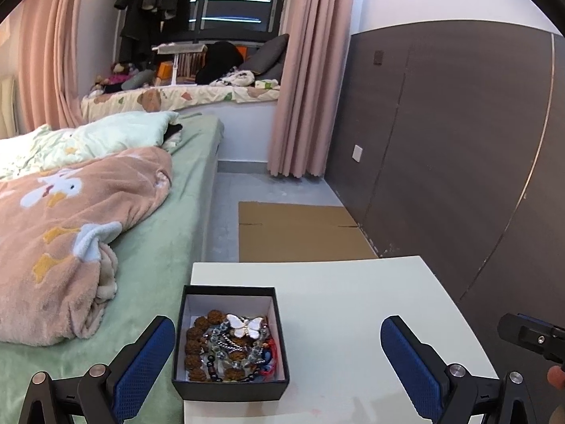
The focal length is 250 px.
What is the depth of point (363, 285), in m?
0.378
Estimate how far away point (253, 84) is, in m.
1.487
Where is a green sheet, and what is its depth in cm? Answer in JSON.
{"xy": [158, 251], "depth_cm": 38.0}
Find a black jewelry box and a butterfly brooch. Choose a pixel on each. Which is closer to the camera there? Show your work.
Black jewelry box: at (251, 302), depth ~ 28.1 cm
Butterfly brooch: at (244, 327), depth ~ 25.2 cm
Depths: 25.2 < 28.1
Closer to the camera: butterfly brooch
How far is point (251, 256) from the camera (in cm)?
107.2
